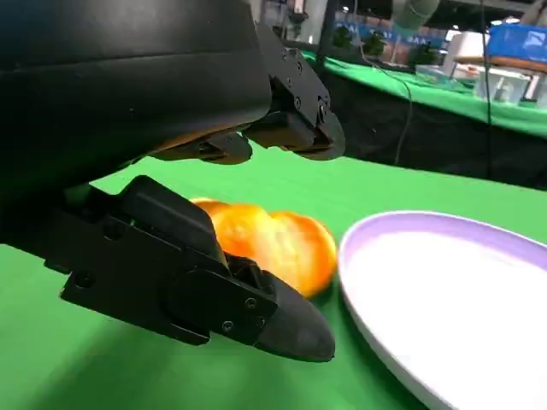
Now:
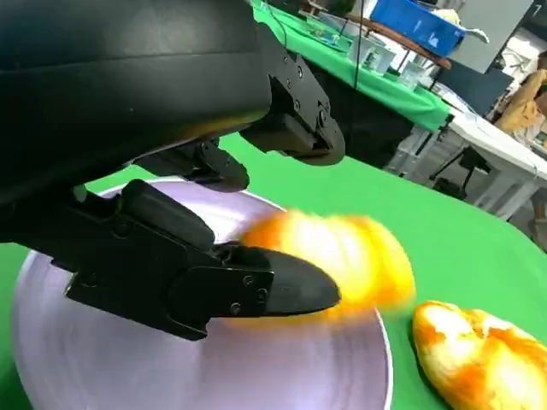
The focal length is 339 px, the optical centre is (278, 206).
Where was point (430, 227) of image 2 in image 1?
out of view
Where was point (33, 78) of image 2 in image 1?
on the gripper
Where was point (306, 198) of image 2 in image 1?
[509, 229]
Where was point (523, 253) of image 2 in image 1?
out of view
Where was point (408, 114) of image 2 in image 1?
out of view
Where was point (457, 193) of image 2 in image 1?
out of view
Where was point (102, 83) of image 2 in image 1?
on the gripper
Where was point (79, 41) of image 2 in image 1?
on the gripper
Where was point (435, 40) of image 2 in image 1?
out of view
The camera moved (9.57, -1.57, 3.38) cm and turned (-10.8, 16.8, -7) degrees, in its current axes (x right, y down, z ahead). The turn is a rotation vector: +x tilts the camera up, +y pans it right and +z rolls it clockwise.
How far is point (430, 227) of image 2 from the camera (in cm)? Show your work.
Match in image 1: out of view, so can't triangulate
Estimated depth: about 42.6 cm
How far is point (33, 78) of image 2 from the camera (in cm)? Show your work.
Match in image 1: it moves with the camera, so can't triangulate
Estimated depth: about 5.1 cm
